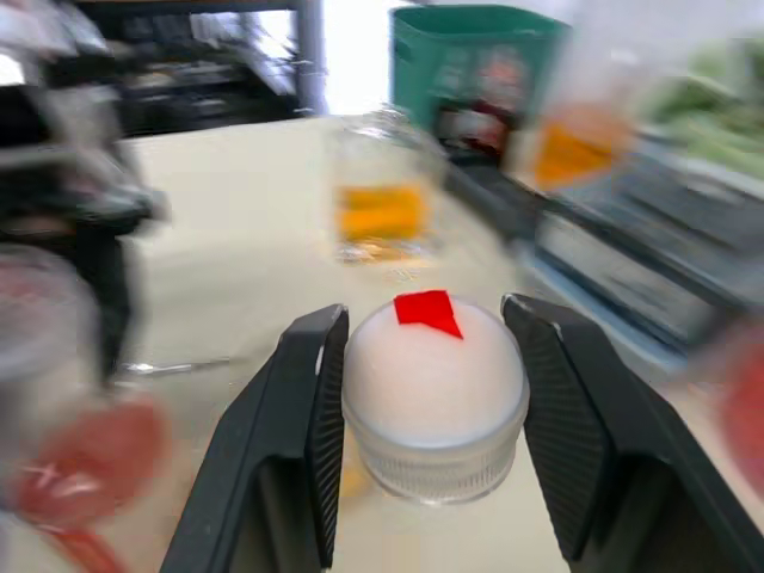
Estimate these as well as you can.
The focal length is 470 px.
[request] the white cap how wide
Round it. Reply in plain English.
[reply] Best guess: 3 centimeters.
